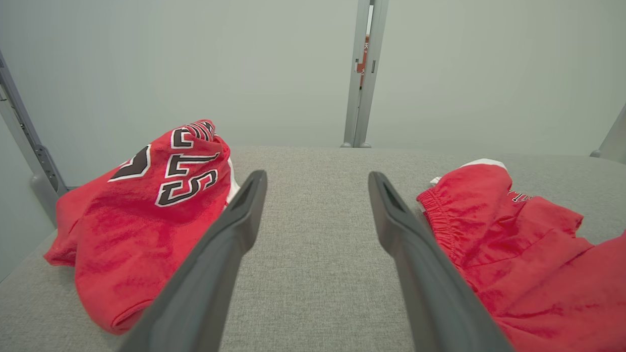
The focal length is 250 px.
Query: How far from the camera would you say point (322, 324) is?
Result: 0.199 m
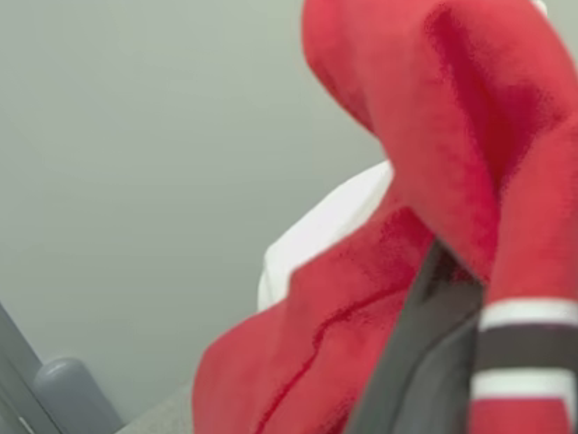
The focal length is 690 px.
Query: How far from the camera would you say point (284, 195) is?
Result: 0.721 m
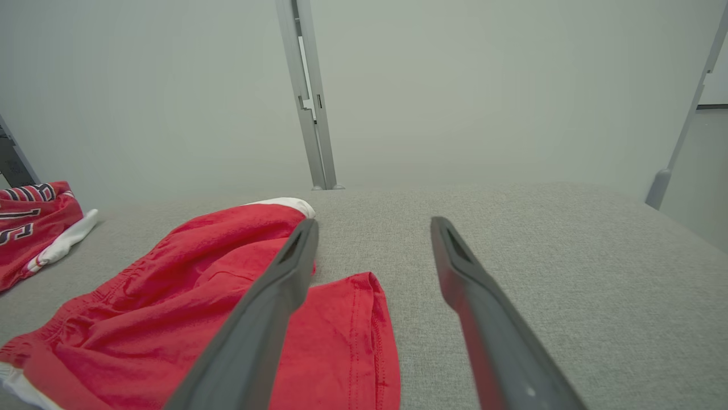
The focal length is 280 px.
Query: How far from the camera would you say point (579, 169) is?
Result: 0.757 m
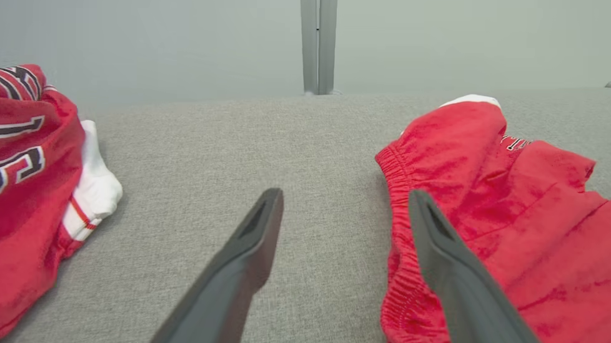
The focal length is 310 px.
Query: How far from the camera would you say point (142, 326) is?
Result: 0.173 m
